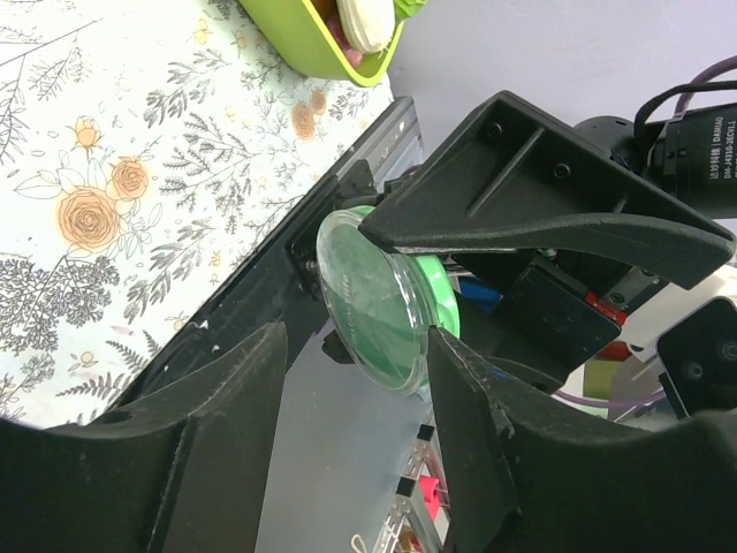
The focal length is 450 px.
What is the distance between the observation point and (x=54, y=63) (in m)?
0.27

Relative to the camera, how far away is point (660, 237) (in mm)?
150

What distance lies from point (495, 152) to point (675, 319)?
0.11 metres

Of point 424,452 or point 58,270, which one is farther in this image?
point 424,452

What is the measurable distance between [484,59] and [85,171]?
0.55 metres

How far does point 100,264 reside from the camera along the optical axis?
299 mm

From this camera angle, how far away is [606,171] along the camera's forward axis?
0.523 ft

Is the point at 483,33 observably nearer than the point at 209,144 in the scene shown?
No

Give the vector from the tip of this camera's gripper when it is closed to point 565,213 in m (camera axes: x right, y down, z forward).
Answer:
(0.076, -0.042, 0.014)

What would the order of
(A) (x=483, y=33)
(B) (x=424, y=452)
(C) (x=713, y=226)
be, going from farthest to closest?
(B) (x=424, y=452), (A) (x=483, y=33), (C) (x=713, y=226)

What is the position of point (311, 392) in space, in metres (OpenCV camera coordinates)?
(-0.055, 0.128, 0.520)

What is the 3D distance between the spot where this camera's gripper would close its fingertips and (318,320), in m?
0.38

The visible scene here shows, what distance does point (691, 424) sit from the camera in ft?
0.12

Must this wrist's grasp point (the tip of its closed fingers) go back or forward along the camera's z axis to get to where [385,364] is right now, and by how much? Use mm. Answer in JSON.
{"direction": "forward", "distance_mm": 28}

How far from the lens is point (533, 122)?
16.6cm

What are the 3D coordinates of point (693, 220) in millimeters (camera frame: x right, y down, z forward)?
(114, -20, 152)

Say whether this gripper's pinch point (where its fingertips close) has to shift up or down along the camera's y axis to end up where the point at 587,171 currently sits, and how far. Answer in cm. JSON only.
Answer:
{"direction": "up", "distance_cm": 5.8}

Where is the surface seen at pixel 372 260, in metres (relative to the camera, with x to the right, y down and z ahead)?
(0.005, -0.007, 0.159)

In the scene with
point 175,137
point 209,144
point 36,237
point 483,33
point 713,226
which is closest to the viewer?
point 713,226

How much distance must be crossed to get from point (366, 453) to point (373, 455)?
24 mm

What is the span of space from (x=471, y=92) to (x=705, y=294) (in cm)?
56.5

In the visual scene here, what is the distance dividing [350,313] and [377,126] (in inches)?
19.92

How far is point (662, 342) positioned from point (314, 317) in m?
0.36

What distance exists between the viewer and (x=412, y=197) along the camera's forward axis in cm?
15.2

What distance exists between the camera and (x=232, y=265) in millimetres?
403

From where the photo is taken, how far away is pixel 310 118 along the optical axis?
49.4 centimetres

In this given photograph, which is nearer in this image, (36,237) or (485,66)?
(36,237)
